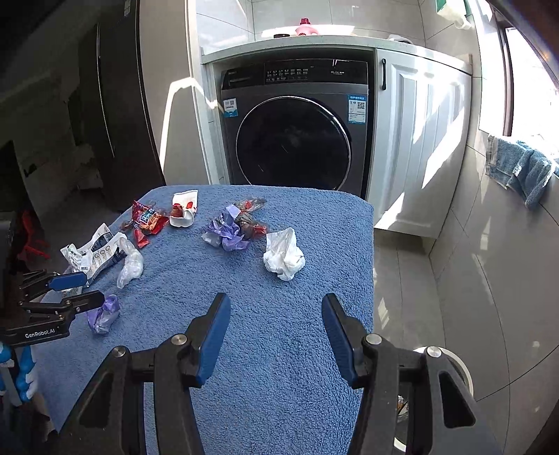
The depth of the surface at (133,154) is 106.7 cm.
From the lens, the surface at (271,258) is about 27.2 cm away.
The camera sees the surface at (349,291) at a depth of 25.0 cm.
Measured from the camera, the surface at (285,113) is 69.9 cm away.
